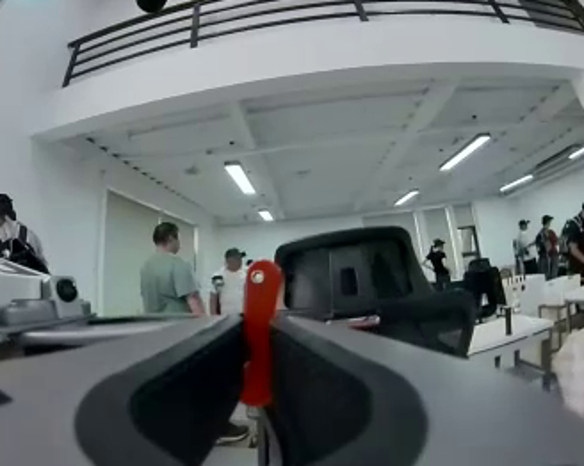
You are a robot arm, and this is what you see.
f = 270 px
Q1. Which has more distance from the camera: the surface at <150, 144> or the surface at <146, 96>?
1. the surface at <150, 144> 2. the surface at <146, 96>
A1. 1. the surface at <150, 144>

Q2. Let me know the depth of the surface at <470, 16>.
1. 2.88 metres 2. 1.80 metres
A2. 2. 1.80 metres

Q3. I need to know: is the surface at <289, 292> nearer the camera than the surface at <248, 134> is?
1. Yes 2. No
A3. 1. Yes

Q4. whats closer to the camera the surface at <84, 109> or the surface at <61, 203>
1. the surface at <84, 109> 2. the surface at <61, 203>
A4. 1. the surface at <84, 109>

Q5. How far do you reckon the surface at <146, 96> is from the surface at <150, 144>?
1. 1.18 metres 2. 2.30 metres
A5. 1. 1.18 metres

